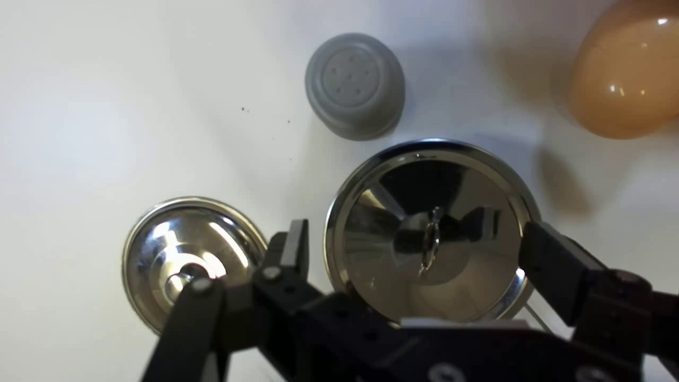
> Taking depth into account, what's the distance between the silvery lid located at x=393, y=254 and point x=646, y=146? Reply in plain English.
The real-world distance between the silvery lid located at x=393, y=254 and point x=646, y=146 is approximately 13.1 cm.
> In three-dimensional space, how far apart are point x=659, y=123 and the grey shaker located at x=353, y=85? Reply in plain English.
The Euclidean distance from point x=659, y=123 to the grey shaker located at x=353, y=85 measures 12.5 cm.
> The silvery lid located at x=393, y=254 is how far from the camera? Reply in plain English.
The picture puts the silvery lid located at x=393, y=254 at a depth of 18.5 cm.
